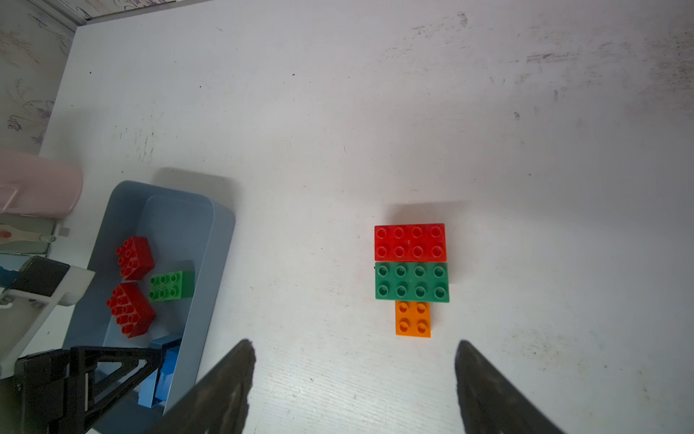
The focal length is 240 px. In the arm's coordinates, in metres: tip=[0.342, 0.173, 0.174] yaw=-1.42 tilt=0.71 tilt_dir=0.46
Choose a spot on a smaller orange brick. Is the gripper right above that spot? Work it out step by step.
Smaller orange brick: pixel (413, 318)
Spot straight below the gripper: (390, 302)
Gap right in the picture: about 0.023 m
Gap up in the picture: about -0.011 m
Picture right, in the arm's axes = (cos(yaw), sin(yaw)) = (cos(-1.42), sin(-1.42)) = (0.150, -0.989)
Picture up, in the arm's axes = (-sin(yaw), cos(yaw)) = (0.989, 0.150)
Move = gap right * picture right + gap up * picture up = 0.023 * (0.150, -0.989) + (-0.011) * (0.989, 0.150) = (-0.007, -0.024) m
Target = tip + move = (0.342, 0.173) + (-0.007, -0.024) = (0.335, 0.149) m
Distance to move = sqrt((-0.007)^2 + (-0.024)^2) = 0.025 m
Lined up (within 0.02 m)? 0.025 >= 0.02, so no
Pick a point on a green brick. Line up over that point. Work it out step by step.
Green brick: pixel (406, 281)
Spot straight below the gripper: (390, 302)
Gap right in the picture: about 0.017 m
Gap up in the picture: about 0.022 m
Picture right, in the arm's axes = (cos(yaw), sin(yaw)) = (cos(-1.42), sin(-1.42)) = (0.150, -0.989)
Picture up, in the arm's axes = (-sin(yaw), cos(yaw)) = (0.989, 0.150)
Move = gap right * picture right + gap up * picture up = 0.017 * (0.150, -0.989) + 0.022 * (0.989, 0.150) = (0.024, -0.014) m
Target = tip + move = (0.342, 0.173) + (0.024, -0.014) = (0.366, 0.159) m
Distance to move = sqrt(0.024^2 + (-0.014)^2) = 0.028 m
Lined up before moving (within 0.02 m)? 0.028 >= 0.02, so no
